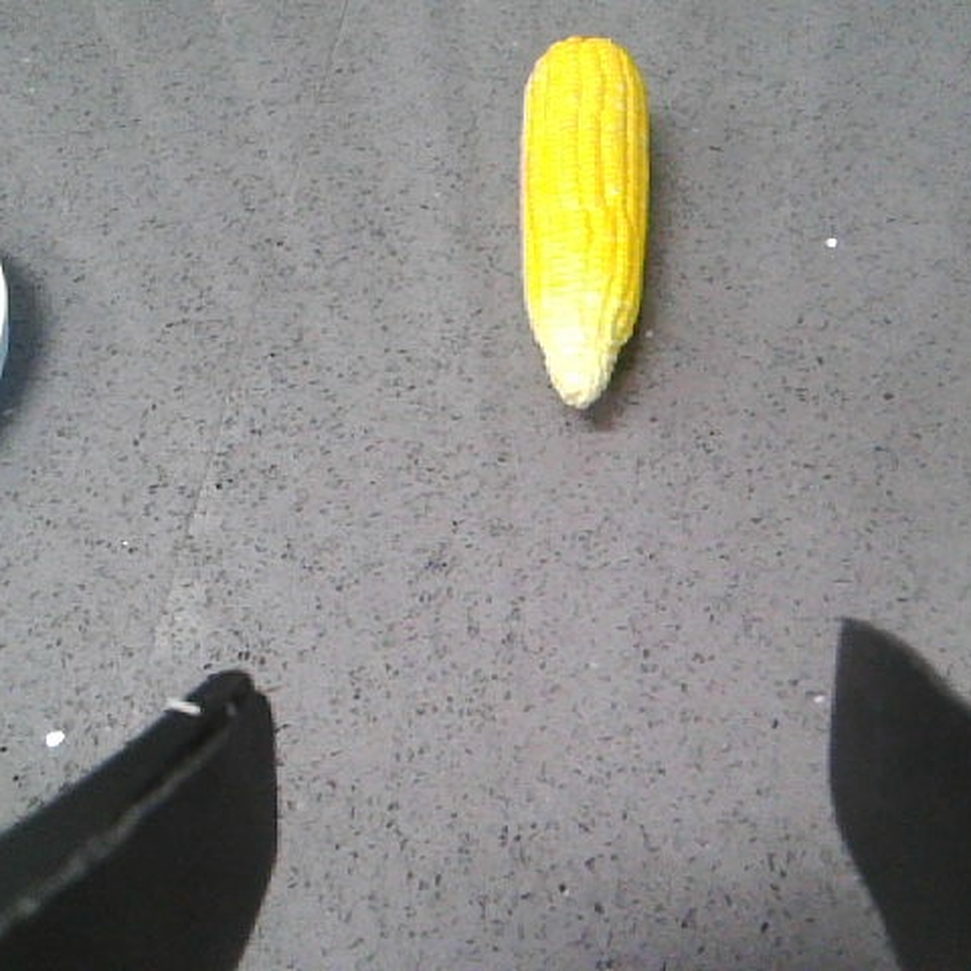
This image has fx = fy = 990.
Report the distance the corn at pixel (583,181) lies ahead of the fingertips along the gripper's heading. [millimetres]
276
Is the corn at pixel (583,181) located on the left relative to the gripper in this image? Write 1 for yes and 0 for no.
0
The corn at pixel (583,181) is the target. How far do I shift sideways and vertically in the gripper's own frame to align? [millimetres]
11 to the right and 39 up
